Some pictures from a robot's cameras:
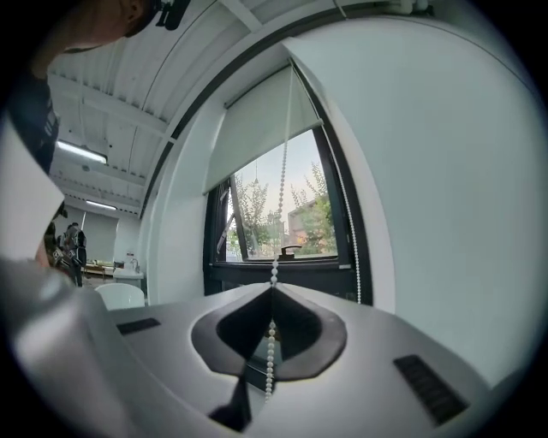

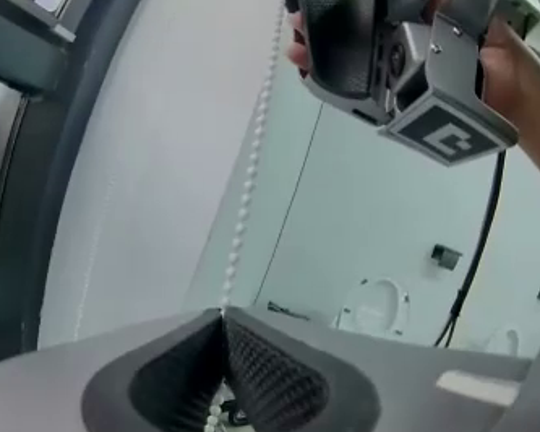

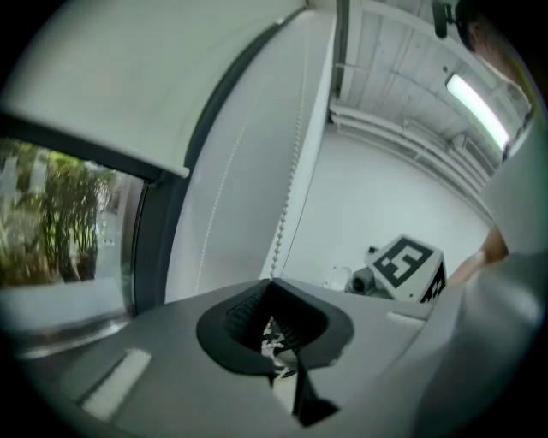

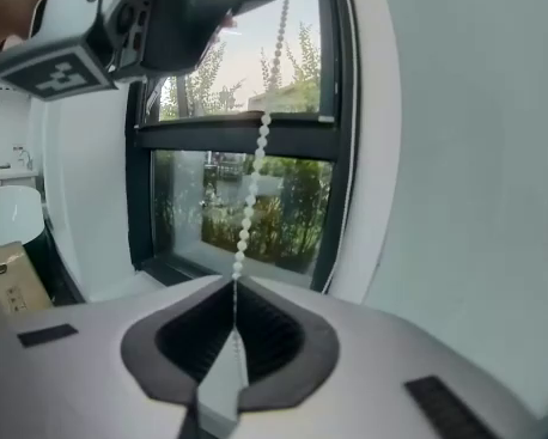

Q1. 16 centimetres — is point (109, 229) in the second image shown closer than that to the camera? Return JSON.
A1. {"answer": false}

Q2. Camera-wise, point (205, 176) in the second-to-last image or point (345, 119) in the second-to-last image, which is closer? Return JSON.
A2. {"answer": "point (205, 176) in the second-to-last image"}

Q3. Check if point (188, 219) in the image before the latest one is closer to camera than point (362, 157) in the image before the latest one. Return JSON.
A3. {"answer": true}

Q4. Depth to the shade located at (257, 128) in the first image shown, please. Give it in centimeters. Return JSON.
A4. {"answer_cm": 62.7}

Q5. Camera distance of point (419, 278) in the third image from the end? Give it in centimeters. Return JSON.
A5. {"answer_cm": 166.0}

